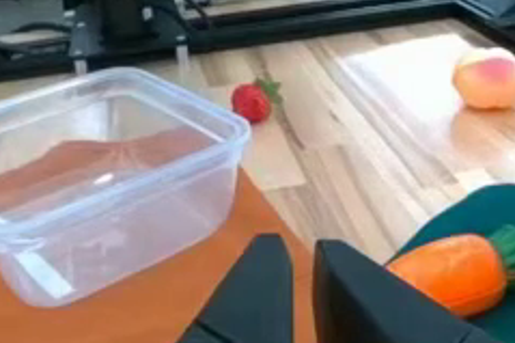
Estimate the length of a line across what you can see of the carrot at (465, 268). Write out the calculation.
Actual size ≈ 3.5 cm
Edge pixels: (456, 239), (479, 310)
Size in pixels = √((479 - 456)² + (310 - 239)²) = 75 px
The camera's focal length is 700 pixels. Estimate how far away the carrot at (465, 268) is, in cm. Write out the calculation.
Depth = focal length · actual size / size in pixels = 700 · 3.5 / 75 = 32.7 cm
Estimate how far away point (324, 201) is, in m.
0.460
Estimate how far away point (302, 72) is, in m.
0.677
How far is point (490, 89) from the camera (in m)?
0.546
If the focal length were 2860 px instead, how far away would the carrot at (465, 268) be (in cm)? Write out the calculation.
Depth = focal length · actual size / size in pixels = 2860 · 3.5 / 75 = 133.5 cm
